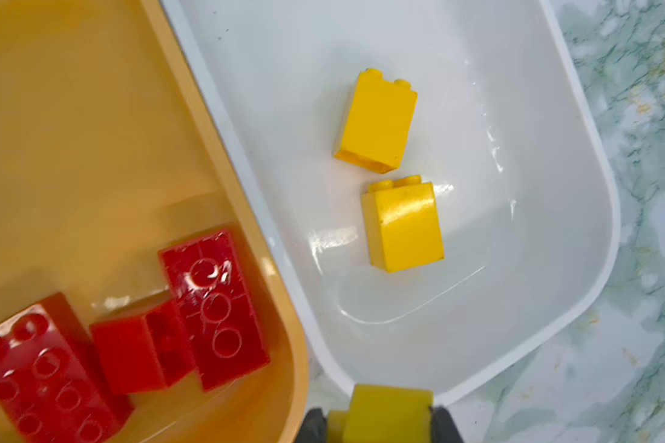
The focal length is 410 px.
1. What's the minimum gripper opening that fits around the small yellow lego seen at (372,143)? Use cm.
Probably around 3.1 cm.
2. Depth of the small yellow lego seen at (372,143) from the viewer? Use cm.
Maybe 20.0 cm.
